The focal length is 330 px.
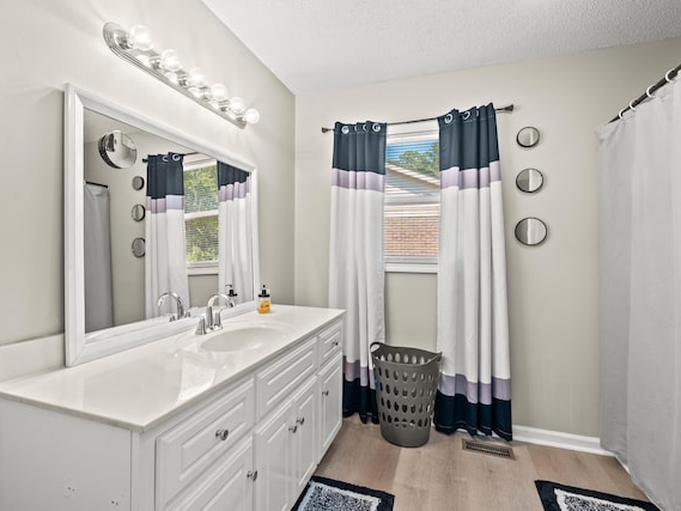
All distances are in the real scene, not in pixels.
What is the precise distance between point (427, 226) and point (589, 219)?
0.96m

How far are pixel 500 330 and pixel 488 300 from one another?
0.64 feet

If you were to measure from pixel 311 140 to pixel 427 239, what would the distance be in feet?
3.91

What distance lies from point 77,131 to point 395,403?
2.05m

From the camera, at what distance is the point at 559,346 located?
215 centimetres

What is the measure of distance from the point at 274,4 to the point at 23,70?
1205 millimetres

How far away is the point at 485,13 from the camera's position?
178 centimetres

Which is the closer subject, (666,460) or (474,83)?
(666,460)

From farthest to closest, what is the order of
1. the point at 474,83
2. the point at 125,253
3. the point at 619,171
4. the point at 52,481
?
the point at 474,83
the point at 619,171
the point at 125,253
the point at 52,481

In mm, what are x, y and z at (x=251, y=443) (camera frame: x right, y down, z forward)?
(-308, 650, 1135)

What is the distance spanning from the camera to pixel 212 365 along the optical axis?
1089 millimetres

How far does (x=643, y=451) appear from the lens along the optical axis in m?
1.65

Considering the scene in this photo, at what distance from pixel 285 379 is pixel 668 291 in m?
1.69

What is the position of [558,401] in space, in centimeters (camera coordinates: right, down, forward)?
(138, 93, 215)

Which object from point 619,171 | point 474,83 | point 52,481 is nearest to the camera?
point 52,481

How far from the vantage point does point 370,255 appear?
2350 millimetres

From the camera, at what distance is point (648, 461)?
162cm

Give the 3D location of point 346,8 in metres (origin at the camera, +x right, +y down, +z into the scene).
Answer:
(0.03, -1.28, 1.73)

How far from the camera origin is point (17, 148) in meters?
0.94

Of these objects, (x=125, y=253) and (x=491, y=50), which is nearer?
(x=125, y=253)

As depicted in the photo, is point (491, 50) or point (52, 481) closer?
point (52, 481)

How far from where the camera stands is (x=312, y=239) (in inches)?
103

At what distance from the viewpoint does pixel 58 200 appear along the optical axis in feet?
3.43
